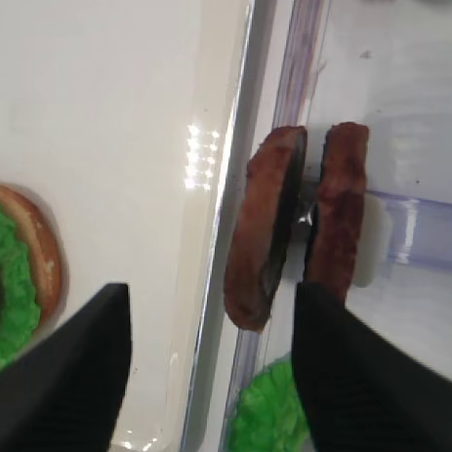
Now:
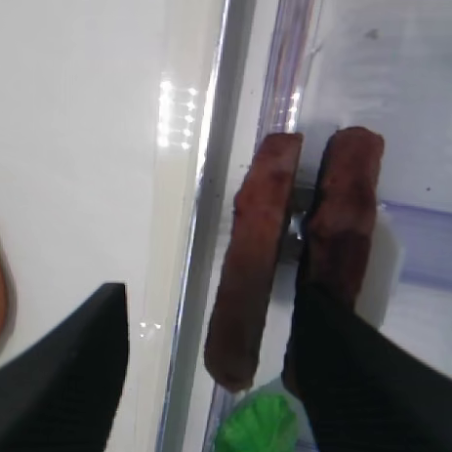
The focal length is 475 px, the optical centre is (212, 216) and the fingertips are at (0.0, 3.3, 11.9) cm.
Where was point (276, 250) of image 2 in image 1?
[279, 202]
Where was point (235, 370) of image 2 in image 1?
[248, 300]
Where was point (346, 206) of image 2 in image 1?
[342, 175]
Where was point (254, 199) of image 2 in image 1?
[262, 165]
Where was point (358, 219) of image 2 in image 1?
[353, 184]
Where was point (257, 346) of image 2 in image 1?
[270, 292]
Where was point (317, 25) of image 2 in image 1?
[321, 49]
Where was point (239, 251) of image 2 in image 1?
[250, 203]
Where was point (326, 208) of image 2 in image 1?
[328, 178]
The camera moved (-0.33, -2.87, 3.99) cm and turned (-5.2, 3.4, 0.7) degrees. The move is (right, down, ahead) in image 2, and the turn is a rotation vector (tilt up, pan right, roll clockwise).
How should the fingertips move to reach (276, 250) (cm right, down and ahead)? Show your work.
Match in image 1: (279, 202)
Lens distortion: small
Without the rotation = (279, 202) rotated by (5.2, -3.4, -0.7) degrees = (250, 158)
Shift in y = 158 − 250 = -92 px
Pixels from centre = 158 − 216 = -58 px
Depth = (focal length × move down − pixels from centre × move ahead) ÷ shift = (475 × (-2.87) − (-58) × 3.99) ÷ (-92) = (-1363.25 − (-231.42)) ÷ (-92) = -1131.83 ÷ (-92) = 12.3 cm
Right of the camera = (x − centre x) × depth ÷ focal length = (276 − 212) × 12.3 ÷ 475 = 1.7 cm
Down from the camera = (y − centre y) × depth ÷ focal length = (250 − 216) × 12.3 ÷ 475 = 0.9 cm
Offset = (right, down, depth) − fingertips = (1.7, 0.9, 12.3) − (0.0, 3.3, 11.9) = (1.7, -2.4, 0.4) cm
Between the fingers? no
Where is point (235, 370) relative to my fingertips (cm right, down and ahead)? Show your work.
Match in image 1: (248, 300)
Lens distortion: small
Without the rotation = (248, 300) rotated by (5.2, -3.4, -0.7) degrees = (220, 256)
Shift in y = 256 − 370 = -114 px
Pixels from centre = 256 − 216 = 40 px
Depth = (focal length × move down − pixels from centre × move ahead) ÷ shift = (475 × (-2.87) − 40 × 3.99) ÷ (-114) = (-1363.25 − 159.6) ÷ (-114) = -1522.85 ÷ (-114) = 13.4 cm
Right of the camera = (x − centre x) × depth ÷ focal length = (235 − 212) × 13.4 ÷ 475 = 0.6 cm
Down from the camera = (y − centre y) × depth ÷ focal length = (370 − 216) × 13.4 ÷ 475 = 4.3 cm
Offset = (right, down, depth) − fingertips = (0.6, 4.3, 13.4) − (0.0, 3.3, 11.9) = (0.6, 1.0, 1.5) cm
Between the fingers? maybe
